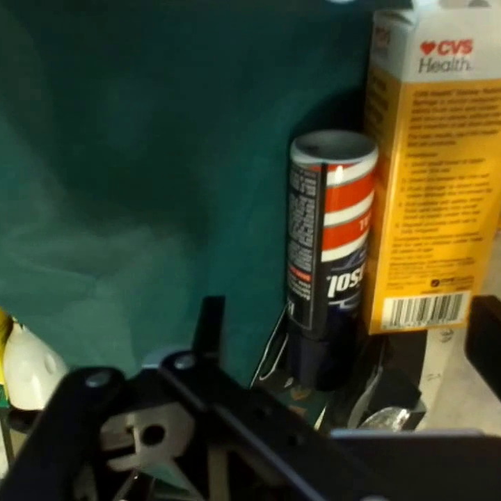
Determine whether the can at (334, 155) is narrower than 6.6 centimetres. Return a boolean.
True
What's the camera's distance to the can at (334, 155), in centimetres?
Around 20.1 centimetres
